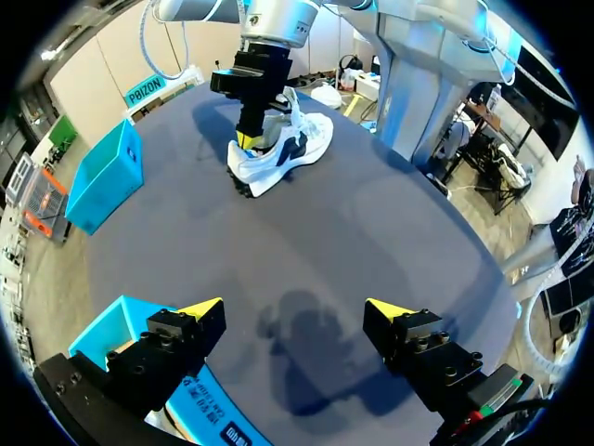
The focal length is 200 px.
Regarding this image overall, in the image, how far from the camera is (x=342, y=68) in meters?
1.888

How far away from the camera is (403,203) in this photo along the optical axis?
1.264 feet

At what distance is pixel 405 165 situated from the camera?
1.424 feet

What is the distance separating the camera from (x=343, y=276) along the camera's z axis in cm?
32.7

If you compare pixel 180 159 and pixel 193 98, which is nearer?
pixel 180 159

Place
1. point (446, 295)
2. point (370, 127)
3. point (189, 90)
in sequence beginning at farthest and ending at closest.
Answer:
point (370, 127) → point (189, 90) → point (446, 295)

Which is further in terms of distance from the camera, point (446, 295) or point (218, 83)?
point (446, 295)

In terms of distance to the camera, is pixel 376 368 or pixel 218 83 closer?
pixel 218 83

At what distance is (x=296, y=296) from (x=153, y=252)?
337 millimetres

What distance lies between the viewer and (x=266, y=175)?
387mm

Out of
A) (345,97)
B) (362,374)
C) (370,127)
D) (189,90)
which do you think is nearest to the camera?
(362,374)

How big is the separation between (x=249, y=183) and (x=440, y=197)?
1.494ft

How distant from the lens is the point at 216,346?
0.278 m

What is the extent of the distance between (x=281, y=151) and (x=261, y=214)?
0.427 ft

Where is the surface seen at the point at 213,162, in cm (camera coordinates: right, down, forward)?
(-22.0, -17.4, 47.1)

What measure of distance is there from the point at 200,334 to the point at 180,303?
32.0cm

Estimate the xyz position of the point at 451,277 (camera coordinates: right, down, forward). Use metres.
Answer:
(0.325, 0.104, 0.304)

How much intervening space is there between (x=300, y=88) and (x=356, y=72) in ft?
2.574

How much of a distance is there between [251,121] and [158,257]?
1.128 feet

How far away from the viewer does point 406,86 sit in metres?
0.499

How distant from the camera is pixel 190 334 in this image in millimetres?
60

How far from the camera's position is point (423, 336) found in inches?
2.46

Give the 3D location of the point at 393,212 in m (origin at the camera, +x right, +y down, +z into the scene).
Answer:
(0.207, -0.032, 0.376)
